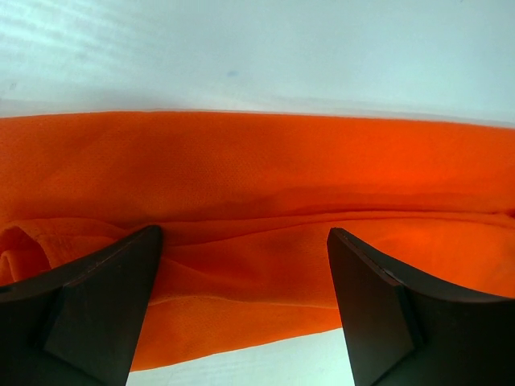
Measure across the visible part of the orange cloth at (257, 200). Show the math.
Physical span: about 12.7 cm
Edge pixels: (257, 114), (257, 343)
Span in the image = 343 - 114 = 229 px
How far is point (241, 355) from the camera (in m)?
0.199
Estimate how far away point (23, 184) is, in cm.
12.0
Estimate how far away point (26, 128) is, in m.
0.117
